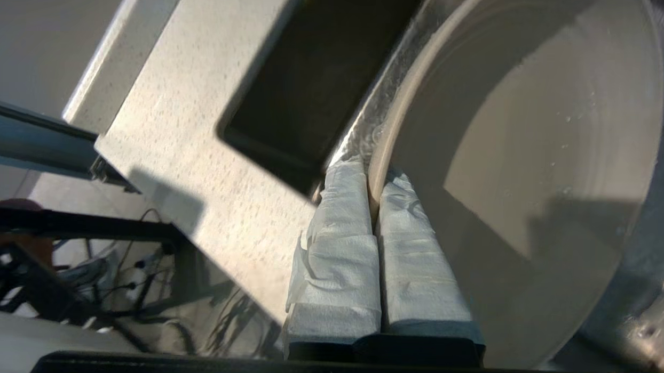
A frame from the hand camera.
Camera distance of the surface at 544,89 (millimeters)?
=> 154 millimeters
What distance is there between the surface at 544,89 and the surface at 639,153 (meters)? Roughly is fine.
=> 0.07 meters
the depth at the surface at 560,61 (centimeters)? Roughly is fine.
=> 15 centimeters
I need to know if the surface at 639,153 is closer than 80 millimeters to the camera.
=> No
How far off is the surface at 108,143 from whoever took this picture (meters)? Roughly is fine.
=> 0.43 meters
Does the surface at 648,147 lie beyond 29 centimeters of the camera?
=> No
